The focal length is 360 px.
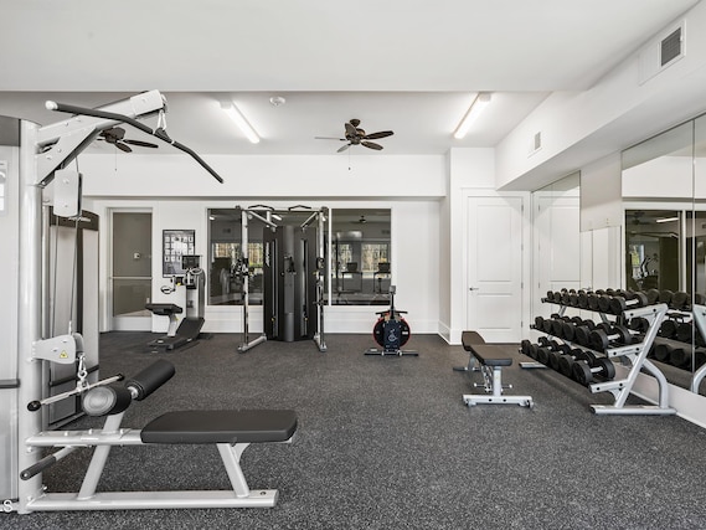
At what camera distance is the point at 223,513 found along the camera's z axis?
6.04ft

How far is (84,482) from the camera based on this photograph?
6.15 ft

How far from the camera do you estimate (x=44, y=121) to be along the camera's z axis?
4.79 m

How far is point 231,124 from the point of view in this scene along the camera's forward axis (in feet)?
16.0

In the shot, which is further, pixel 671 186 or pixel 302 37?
pixel 671 186

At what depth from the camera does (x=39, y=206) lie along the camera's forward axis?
1.91m

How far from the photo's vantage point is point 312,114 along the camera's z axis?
14.7ft

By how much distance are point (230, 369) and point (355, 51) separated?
3.64 metres

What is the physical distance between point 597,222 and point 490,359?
2156 mm

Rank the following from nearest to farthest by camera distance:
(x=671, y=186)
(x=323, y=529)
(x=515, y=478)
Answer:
(x=323, y=529) < (x=515, y=478) < (x=671, y=186)

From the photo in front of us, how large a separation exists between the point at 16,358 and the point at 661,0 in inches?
160

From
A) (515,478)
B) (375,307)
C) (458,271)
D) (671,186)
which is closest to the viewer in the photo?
(515,478)

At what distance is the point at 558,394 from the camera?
3.43 metres

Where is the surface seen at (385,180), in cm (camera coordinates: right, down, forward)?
(54, -140, 600)

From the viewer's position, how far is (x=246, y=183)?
6087mm

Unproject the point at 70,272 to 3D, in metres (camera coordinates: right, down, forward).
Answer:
(-2.30, 0.06, 3.08)

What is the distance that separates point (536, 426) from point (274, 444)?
1.95m

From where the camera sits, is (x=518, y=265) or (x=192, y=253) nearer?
(x=518, y=265)

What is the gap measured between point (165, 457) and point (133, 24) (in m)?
2.82

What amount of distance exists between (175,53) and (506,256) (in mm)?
4863

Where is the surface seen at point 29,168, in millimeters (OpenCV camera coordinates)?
(-1589, -477, 1867)

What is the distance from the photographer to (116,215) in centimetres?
706

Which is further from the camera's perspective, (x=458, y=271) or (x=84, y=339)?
(x=458, y=271)
